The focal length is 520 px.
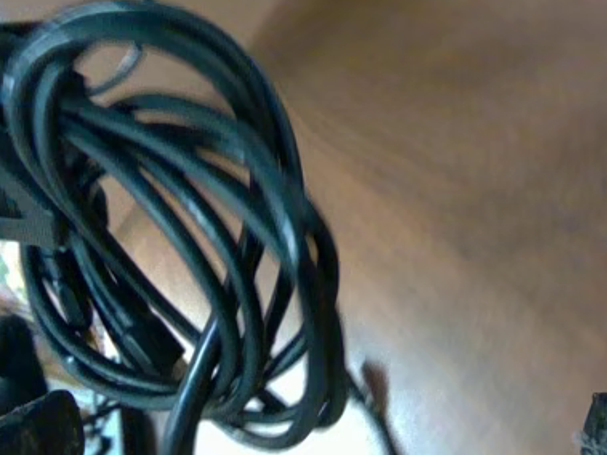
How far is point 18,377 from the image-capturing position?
1599mm

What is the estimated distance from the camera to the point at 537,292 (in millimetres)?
263

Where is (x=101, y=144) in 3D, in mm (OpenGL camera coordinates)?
(-54, 22, -143)

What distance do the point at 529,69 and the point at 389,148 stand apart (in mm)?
122

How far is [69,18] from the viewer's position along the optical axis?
132 mm

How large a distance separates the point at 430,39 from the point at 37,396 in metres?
1.624

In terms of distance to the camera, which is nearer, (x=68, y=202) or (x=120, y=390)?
(x=68, y=202)

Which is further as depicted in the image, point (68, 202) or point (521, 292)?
point (521, 292)

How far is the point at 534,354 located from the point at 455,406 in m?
0.050

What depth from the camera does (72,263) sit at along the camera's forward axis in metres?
0.182

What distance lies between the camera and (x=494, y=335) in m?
0.271

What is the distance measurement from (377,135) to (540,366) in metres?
0.260

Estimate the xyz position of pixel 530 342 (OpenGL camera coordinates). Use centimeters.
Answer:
(11.4, -5.8, -25.3)

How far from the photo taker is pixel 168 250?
0.697 meters

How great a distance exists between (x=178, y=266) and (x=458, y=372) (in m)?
0.439

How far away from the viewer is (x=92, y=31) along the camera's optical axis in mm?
131

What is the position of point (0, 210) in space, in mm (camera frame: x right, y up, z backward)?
(-102, 6, -181)

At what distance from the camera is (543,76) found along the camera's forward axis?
334 millimetres

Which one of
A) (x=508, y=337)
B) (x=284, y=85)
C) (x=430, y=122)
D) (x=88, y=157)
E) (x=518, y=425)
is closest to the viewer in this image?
(x=88, y=157)

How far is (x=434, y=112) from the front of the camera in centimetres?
40.4

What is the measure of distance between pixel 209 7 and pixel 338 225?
543 millimetres

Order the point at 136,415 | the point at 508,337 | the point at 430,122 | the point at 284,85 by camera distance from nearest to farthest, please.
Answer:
the point at 508,337 → the point at 430,122 → the point at 136,415 → the point at 284,85
